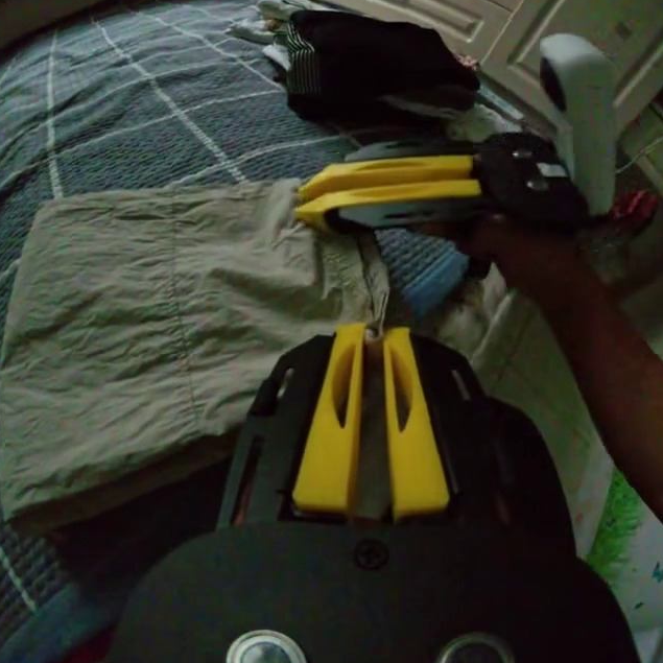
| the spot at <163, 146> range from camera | 32.6 centimeters |
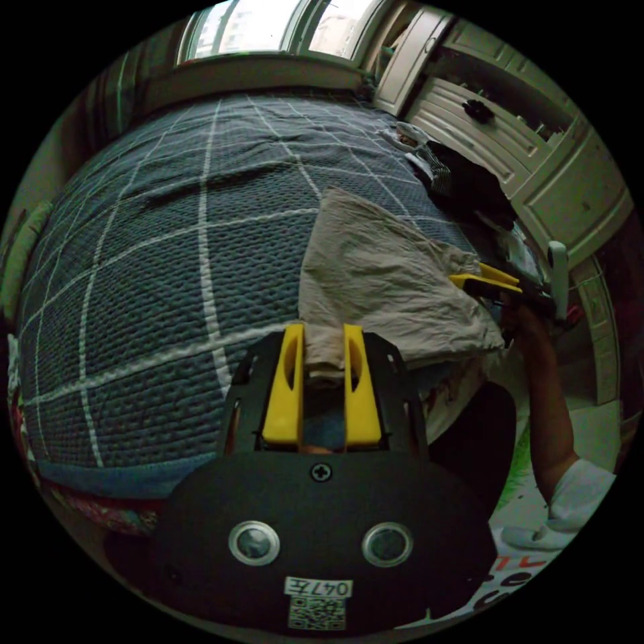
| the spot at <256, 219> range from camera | 25.5 centimeters |
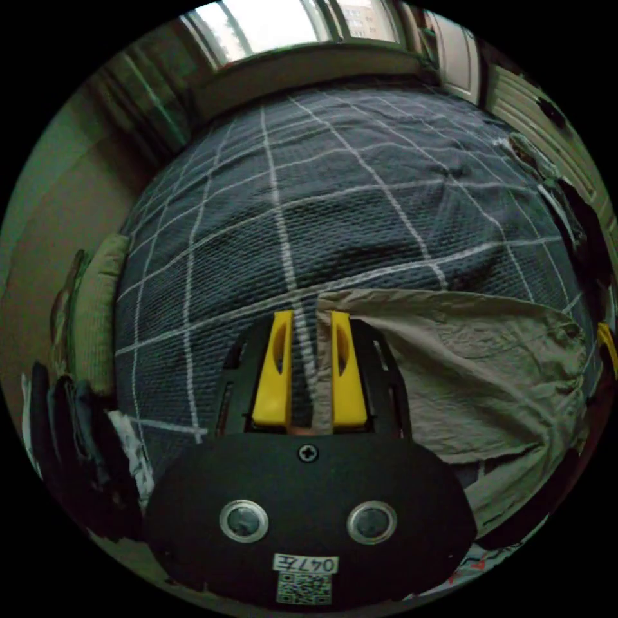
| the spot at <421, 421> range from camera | 16.5 centimeters |
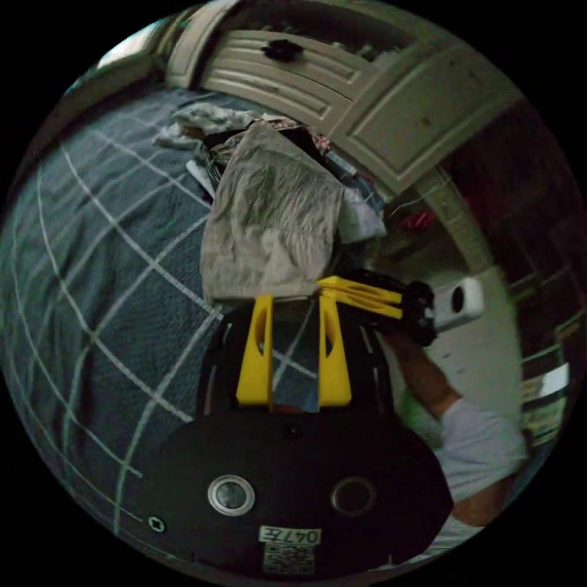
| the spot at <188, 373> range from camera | 26.2 centimeters |
